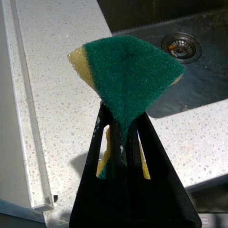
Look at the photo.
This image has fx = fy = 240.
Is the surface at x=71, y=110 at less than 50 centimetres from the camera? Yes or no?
Yes
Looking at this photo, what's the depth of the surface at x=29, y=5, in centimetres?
32.7
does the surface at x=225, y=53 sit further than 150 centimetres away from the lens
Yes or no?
No
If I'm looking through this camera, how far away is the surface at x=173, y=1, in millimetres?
574
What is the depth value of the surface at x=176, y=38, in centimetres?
59.7
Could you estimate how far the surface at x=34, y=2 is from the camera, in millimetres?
331
